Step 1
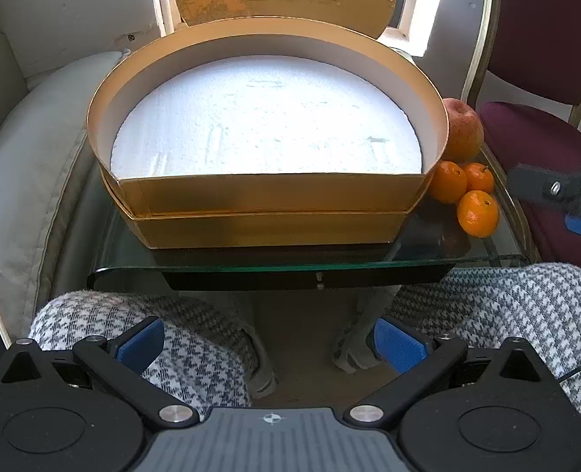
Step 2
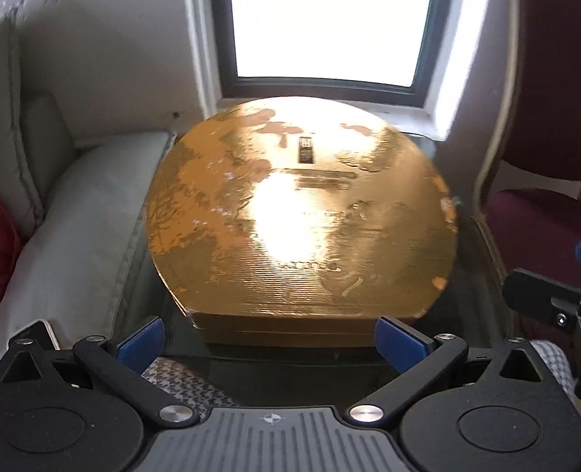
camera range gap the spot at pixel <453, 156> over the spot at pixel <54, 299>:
7.1 inches.
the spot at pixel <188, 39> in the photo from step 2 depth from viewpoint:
19.0 inches.
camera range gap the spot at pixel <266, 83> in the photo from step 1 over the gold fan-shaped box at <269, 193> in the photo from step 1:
6.4 inches.
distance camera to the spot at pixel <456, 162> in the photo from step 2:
21.5 inches.
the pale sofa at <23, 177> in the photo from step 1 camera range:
11.6 inches.
